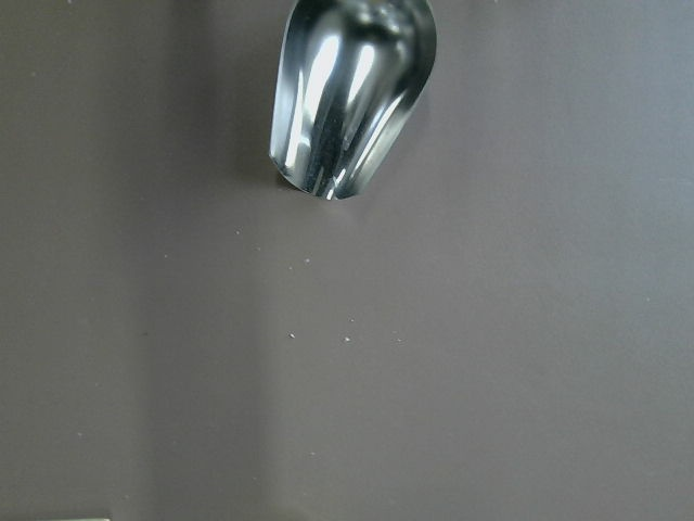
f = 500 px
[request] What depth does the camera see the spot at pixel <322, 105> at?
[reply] Maybe 33.7 cm.
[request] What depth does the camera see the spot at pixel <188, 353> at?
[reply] Maybe 36.8 cm.
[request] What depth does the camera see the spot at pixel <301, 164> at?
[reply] Maybe 34.6 cm.
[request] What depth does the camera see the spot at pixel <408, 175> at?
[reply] Maybe 36.5 cm.
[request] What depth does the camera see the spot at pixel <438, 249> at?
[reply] Maybe 36.7 cm.
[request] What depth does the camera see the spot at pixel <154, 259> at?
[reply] Maybe 36.5 cm.
